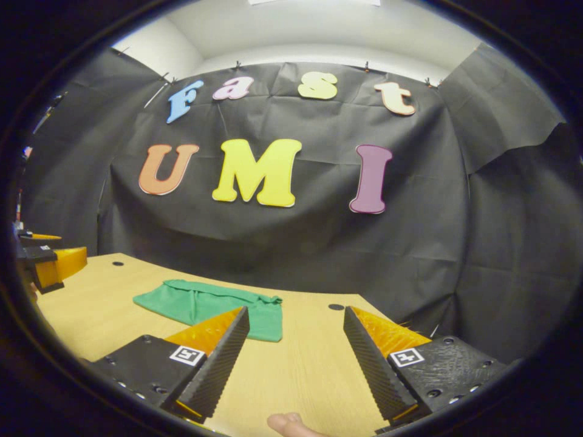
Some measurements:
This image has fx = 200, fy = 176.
the point at (190, 270) range from camera:
755 mm
the point at (252, 250) range from camera:
750 mm
the point at (273, 360) range from camera:
272 mm
the point at (268, 339) range from camera:
344 mm
the point at (355, 295) range from camera:
695 mm
the point at (212, 194) range from camera:
769 mm
